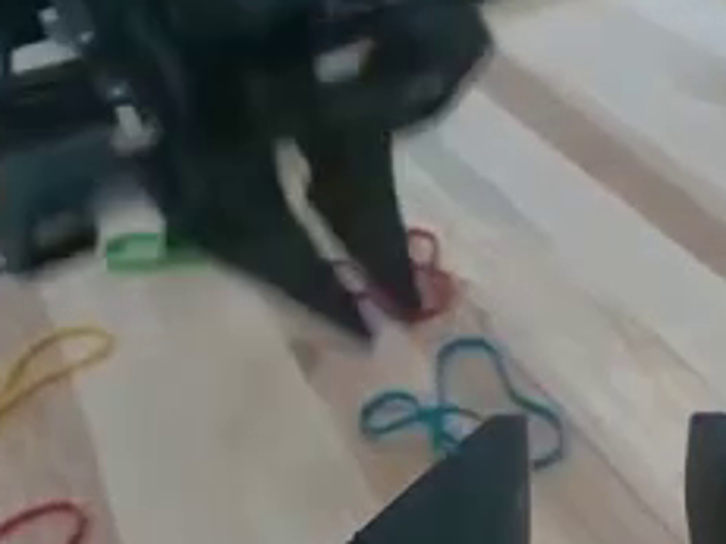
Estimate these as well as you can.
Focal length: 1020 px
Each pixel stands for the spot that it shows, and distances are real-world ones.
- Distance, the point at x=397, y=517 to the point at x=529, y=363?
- 340mm
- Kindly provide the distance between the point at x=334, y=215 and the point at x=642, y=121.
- 248mm
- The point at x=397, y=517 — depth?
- 79mm
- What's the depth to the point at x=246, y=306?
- 483mm
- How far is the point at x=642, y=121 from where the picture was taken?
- 547mm
